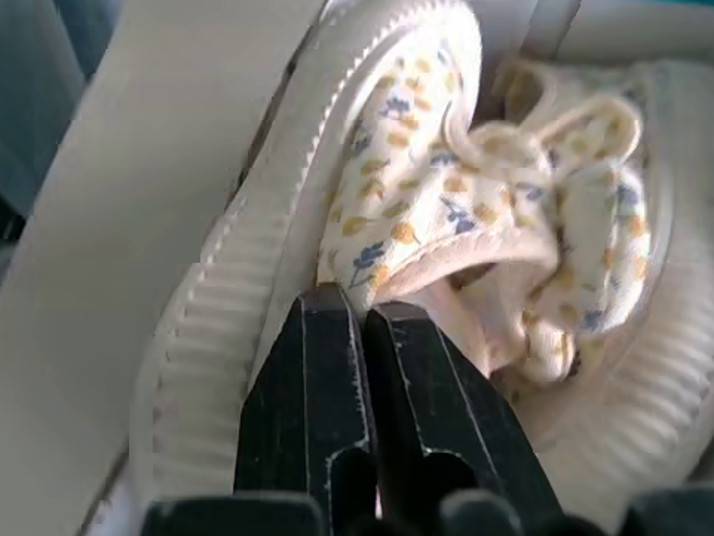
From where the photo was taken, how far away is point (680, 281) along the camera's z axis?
138 millimetres

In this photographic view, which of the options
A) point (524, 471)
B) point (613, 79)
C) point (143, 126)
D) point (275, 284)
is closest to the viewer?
point (524, 471)

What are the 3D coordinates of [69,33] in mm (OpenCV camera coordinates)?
(-262, -214, 518)

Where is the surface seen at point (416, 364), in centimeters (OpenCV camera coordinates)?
(0.7, 1.2, 7.4)

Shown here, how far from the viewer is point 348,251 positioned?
0.347 feet

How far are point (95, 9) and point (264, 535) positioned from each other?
0.592 m

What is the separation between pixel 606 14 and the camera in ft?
0.621

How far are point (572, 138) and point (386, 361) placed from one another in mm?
103

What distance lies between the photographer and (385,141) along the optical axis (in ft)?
0.393

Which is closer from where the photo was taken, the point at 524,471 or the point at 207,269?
the point at 524,471

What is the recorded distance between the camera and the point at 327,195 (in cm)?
12.0

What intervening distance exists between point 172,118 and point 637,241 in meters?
0.230

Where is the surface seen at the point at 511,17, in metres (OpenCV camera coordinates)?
(0.050, -0.082, 0.198)

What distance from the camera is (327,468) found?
6.0 cm

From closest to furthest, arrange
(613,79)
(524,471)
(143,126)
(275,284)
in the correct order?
(524,471), (275,284), (613,79), (143,126)

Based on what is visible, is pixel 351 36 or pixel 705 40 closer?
pixel 351 36

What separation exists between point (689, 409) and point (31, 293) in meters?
0.238

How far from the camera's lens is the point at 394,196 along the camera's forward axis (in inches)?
4.43

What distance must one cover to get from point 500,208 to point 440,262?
0.067 ft

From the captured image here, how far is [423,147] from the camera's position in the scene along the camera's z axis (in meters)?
0.123

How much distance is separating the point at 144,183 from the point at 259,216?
0.171 m

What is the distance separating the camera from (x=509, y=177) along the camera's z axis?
0.127 m

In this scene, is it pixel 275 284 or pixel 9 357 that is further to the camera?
pixel 9 357
